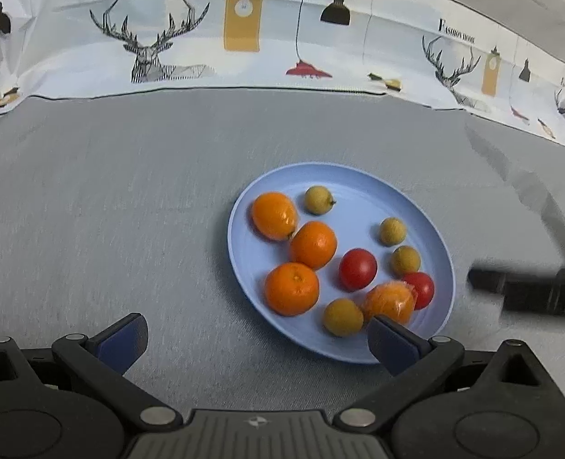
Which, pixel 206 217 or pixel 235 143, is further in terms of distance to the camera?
pixel 235 143

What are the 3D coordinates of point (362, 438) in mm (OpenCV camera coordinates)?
(16, 39, 54)

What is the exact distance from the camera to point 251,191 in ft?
0.96

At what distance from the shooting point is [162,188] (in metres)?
0.30

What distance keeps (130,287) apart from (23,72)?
1.493 feet

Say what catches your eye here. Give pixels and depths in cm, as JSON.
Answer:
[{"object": "fruit", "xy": [300, 288], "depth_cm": 23.3}, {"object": "plate", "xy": [361, 184], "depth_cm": 33.6}]

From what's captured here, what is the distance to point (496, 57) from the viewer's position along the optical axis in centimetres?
64.8

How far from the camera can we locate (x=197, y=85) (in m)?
0.43

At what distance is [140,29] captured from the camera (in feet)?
1.46

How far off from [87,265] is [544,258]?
536mm

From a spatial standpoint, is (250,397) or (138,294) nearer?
(250,397)

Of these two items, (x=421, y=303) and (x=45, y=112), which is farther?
(x=45, y=112)

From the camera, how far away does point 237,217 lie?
0.27 metres

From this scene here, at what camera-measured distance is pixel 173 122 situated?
368mm

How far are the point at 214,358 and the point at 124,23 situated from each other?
51.3cm

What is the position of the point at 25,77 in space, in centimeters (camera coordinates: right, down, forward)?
(-40.2, -24.6, 38.3)

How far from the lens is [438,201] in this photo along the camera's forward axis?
0.38 m

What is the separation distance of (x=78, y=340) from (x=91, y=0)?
1.754 feet
